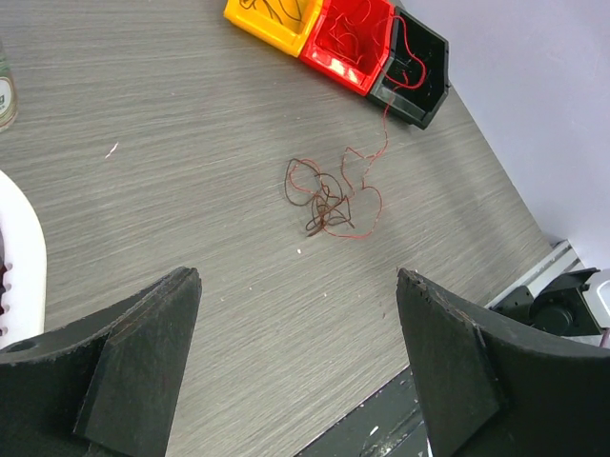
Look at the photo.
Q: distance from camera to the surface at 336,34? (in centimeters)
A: About 65.3 cm
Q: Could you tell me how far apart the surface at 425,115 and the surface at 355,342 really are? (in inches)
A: About 15.4 in
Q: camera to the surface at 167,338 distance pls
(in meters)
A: About 0.112 m
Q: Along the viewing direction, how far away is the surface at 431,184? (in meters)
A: About 0.625 m
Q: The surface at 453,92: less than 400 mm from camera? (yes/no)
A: No
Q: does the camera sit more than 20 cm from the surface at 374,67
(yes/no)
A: Yes
